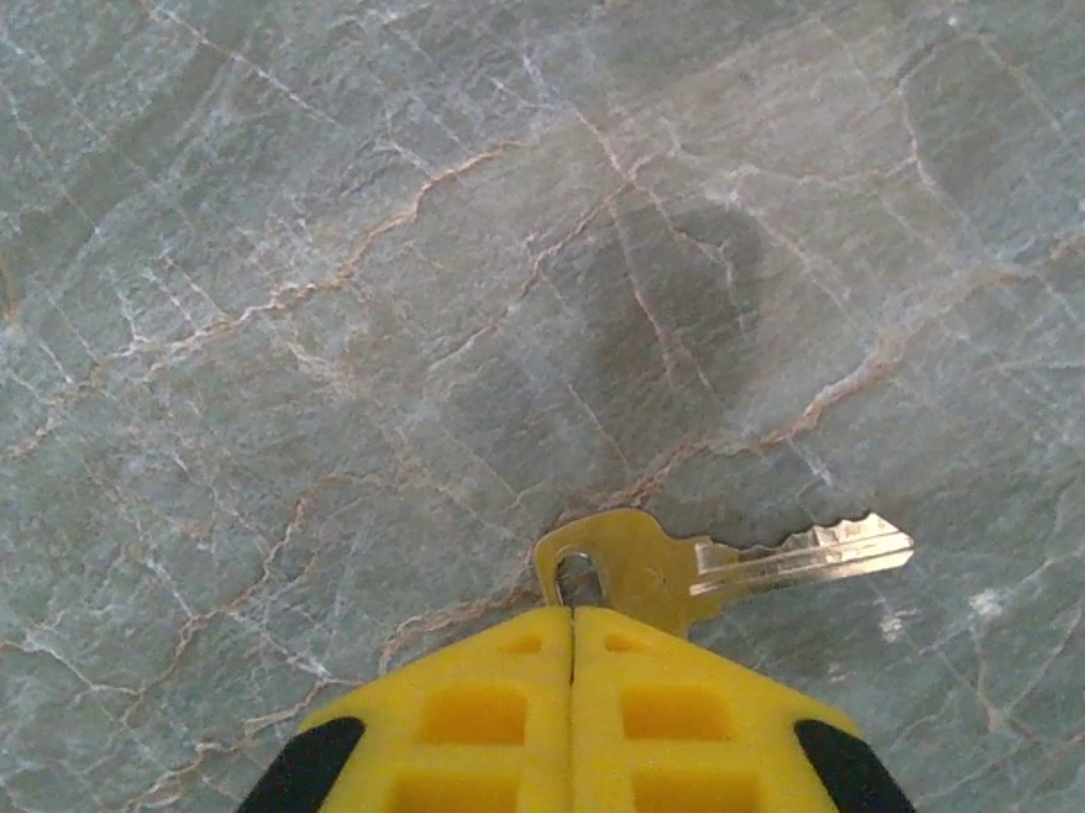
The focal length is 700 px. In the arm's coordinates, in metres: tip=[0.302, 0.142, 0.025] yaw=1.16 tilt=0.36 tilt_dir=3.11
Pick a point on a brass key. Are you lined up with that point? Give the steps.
Brass key: pixel (714, 563)
Spot straight below the gripper: (589, 607)
Offset right in the picture ≈ 0.018 m
Offset up in the picture ≈ 0.008 m
Picture right, in the arm's axes = (cos(yaw), sin(yaw)) = (cos(1.16), sin(1.16)) = (0.399, 0.917)
Picture up, in the arm's axes = (-sin(yaw), cos(yaw)) = (-0.917, 0.399)
Move = offset right × picture right + offset up × picture up = 0.018 × (0.399, 0.917) + 0.008 × (-0.917, 0.399) = (0.000, 0.020) m
New position = tip + move = (0.302, 0.142) + (0.000, 0.020) = (0.302, 0.162) m
Distance to move = √(0.000² + 0.020²) = 0.02000 m
Lined up (within 0.02 m)? 0.02000 ≥ 0.02, so no
